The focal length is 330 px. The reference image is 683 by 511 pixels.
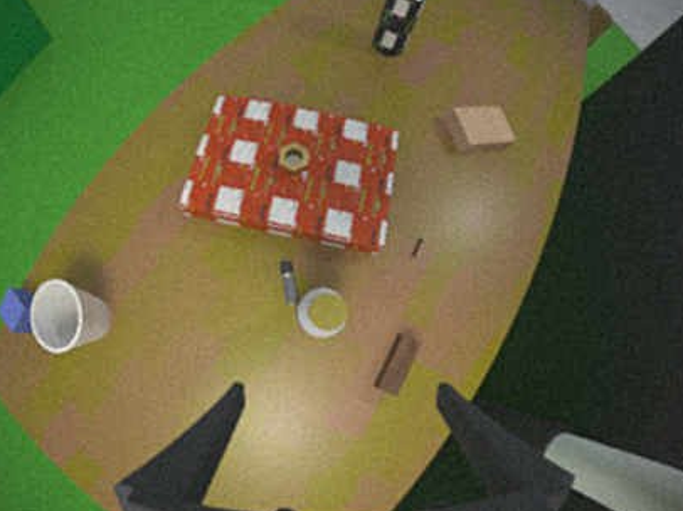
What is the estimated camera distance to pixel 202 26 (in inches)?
49.77

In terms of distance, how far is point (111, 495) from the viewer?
0.924ft

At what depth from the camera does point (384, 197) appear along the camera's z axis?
38.5 cm

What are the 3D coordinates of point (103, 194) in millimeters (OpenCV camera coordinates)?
(-316, -82, 358)

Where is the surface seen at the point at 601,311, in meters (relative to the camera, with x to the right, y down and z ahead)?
(0.554, 0.119, 0.550)

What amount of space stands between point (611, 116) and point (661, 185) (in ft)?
1.70

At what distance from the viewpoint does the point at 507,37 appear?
1.814 ft

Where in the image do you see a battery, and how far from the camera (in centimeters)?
(288,283), 36.5 centimeters

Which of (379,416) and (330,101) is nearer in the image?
(379,416)

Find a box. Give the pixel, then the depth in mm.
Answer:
(480,130), 432 mm

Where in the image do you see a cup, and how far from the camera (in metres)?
[63,316], 0.292 metres

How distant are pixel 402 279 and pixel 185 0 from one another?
6.234 ft

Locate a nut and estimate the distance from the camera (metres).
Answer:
(293,152), 0.368 metres

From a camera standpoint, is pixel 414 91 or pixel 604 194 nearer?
pixel 414 91

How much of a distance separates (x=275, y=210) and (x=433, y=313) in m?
0.23

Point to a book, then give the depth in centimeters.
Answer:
(307, 199), 36.8 centimeters

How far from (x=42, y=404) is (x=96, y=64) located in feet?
5.41

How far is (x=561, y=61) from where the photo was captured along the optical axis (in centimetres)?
57.9

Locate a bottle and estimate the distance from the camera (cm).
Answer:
(322, 313), 25.6 cm

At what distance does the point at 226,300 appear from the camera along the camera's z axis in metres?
0.36

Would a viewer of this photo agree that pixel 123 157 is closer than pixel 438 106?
Yes

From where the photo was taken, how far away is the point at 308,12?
0.47 metres

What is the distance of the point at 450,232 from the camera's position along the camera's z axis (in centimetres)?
42.7
